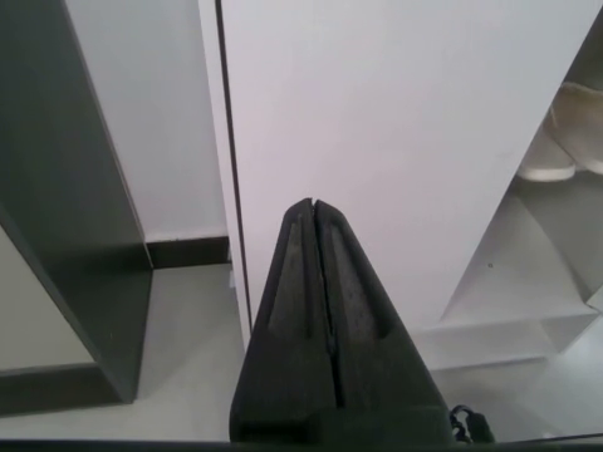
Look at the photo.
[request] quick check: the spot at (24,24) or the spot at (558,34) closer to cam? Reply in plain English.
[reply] The spot at (558,34) is nearer the lens.
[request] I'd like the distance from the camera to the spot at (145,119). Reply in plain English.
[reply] I'd say 55.0cm.
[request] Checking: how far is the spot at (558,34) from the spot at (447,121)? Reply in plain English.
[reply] Roughly 8.3cm.
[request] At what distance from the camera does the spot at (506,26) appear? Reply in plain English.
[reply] 26.2cm or so.
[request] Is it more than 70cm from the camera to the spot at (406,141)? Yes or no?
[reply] No
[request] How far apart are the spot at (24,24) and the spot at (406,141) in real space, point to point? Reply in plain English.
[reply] Roughly 34.5cm.
